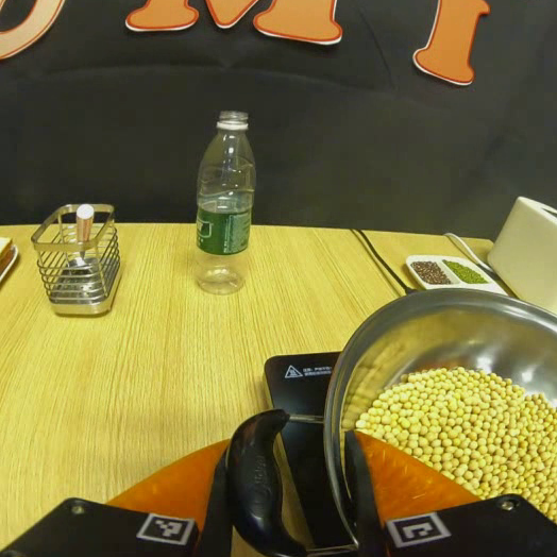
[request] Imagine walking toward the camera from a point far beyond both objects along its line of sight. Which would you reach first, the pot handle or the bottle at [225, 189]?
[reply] the bottle
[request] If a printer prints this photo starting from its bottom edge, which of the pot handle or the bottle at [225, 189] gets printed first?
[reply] the pot handle
